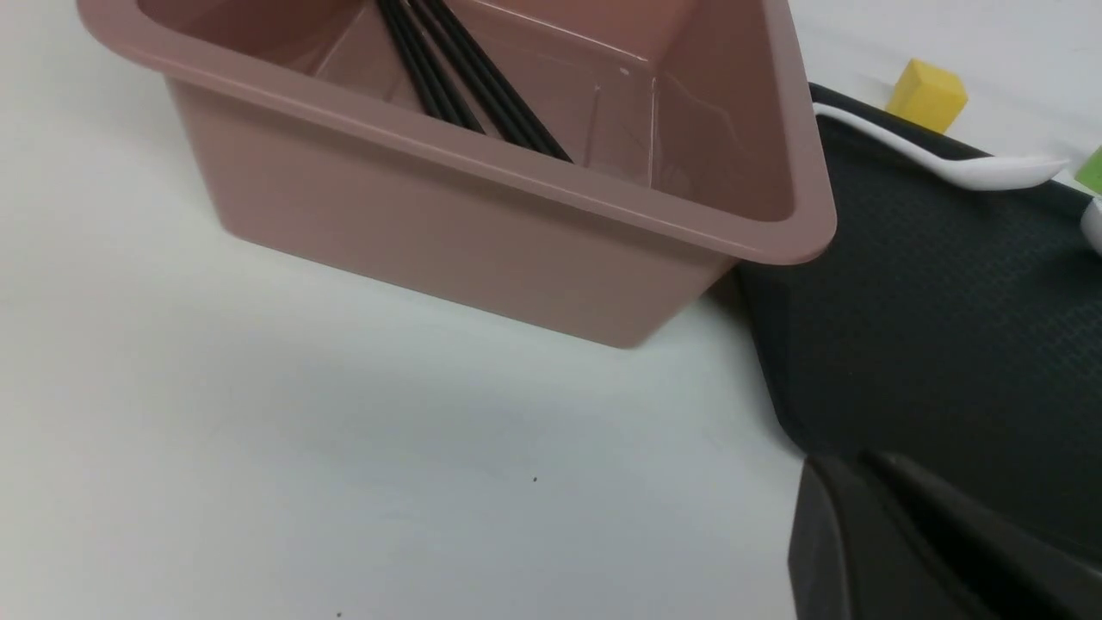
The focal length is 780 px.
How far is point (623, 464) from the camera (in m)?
0.268
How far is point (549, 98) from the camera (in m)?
0.412
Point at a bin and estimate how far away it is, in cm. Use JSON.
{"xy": [482, 224], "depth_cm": 24.7}
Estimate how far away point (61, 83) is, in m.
0.309
